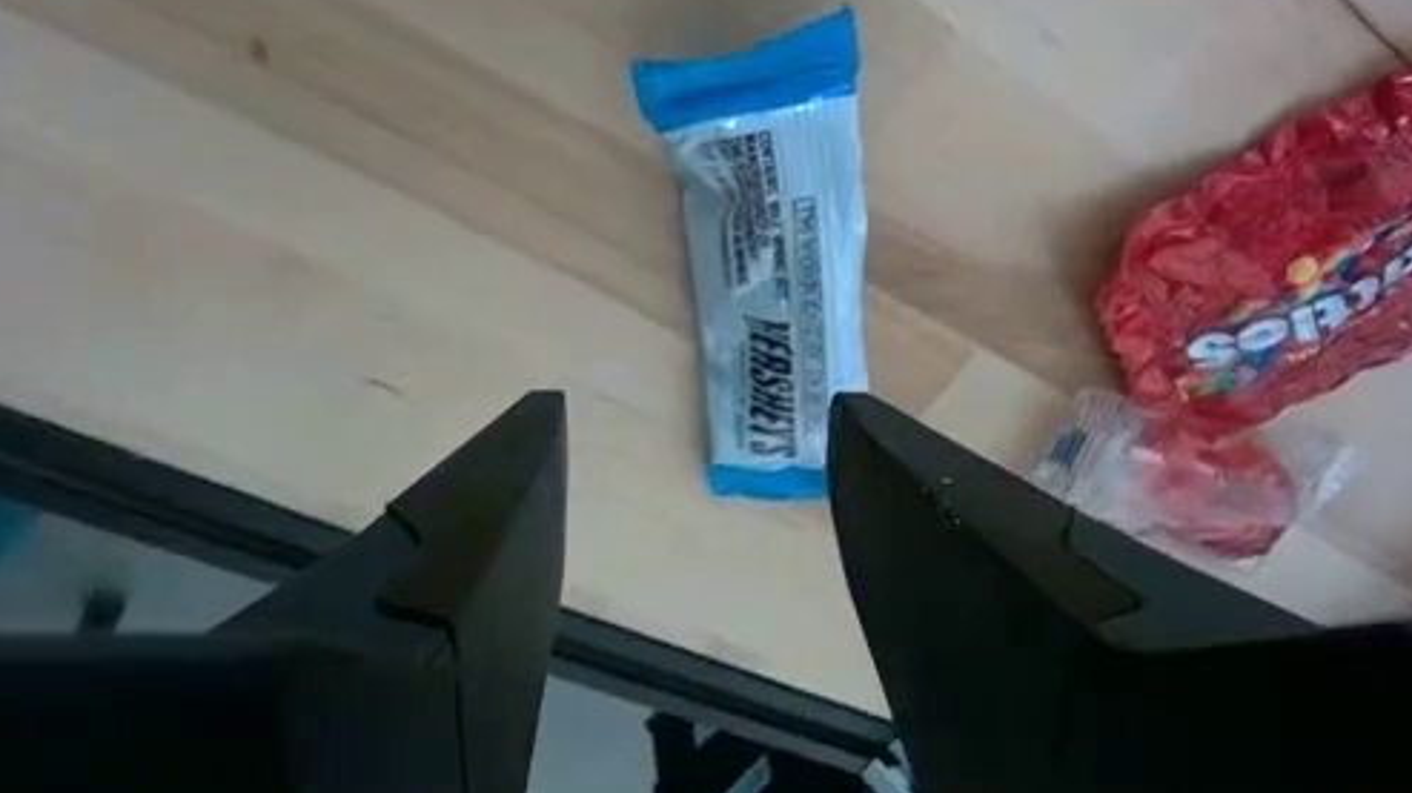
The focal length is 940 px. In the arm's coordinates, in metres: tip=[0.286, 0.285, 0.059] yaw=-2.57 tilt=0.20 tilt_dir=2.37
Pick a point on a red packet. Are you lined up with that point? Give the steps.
Red packet: at (1327, 247)
Where the gripper would land: (684, 232)
Offset right in the image ≈ 0.117 m
Offset up in the image ≈ -0.007 m
Image right, in the arm's axes = (cos(yaw), sin(yaw)) = (cos(-2.57), sin(-2.57)) = (-0.841, -0.541)
Image up, in the arm's axes = (-sin(yaw), cos(yaw)) = (0.541, -0.841)
Move = offset right · image right + offset up · image up = 0.117 · (-0.841, -0.541) + (-0.007) · (0.541, -0.841) = (-0.102, -0.057) m
Target = tip + move = (0.286, 0.285) + (-0.102, -0.057) = (0.184, 0.228) m
Length of the move = √((-0.102)² + (-0.057)²) = 0.117 m
Lined up (within 0.02 m)? 0.117 ≥ 0.02, so no
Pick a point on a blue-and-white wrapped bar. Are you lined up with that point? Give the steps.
Blue-and-white wrapped bar: at (766, 267)
Where the gripper would land: (684, 232)
Offset right in the image ≈ 0.013 m
Offset up in the image ≈ -0.002 m
Image right, in the arm's axes = (cos(yaw), sin(yaw)) = (cos(-2.57), sin(-2.57)) = (-0.841, -0.541)
Image up, in the arm's axes = (-sin(yaw), cos(yaw)) = (0.541, -0.841)
Move = offset right · image right + offset up · image up = 0.013 · (-0.841, -0.541) + (-0.002) · (0.541, -0.841) = (-0.012, -0.005) m
Target = tip + move = (0.286, 0.285) + (-0.012, -0.005) = (0.274, 0.280) m
Length of the move = √((-0.012)² + (-0.005)²) = 0.013 m
Lined up (within 0.02 m)? 0.013 < 0.02, so yes
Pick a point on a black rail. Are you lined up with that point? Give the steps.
Black rail: at (64, 465)
Where the gripper would land: (684, 232)
Offset right in the image ≈ -0.112 m
Offset up in the image ≈ -0.043 m
Image right, in the arm's axes = (cos(yaw), sin(yaw)) = (cos(-2.57), sin(-2.57)) = (-0.841, -0.541)
Image up, in the arm's axes = (-sin(yaw), cos(yaw)) = (0.541, -0.841)
Move = offset right · image right + offset up · image up = -0.112 · (-0.841, -0.541) + (-0.043) · (0.541, -0.841) = (0.071, 0.097) m
Target = tip + move = (0.286, 0.285) + (0.071, 0.097) = (0.357, 0.382) m
Length of the move = √(0.071² + 0.097²) = 0.120 m
Lined up (within 0.02 m)? 0.120 ≥ 0.02, so no
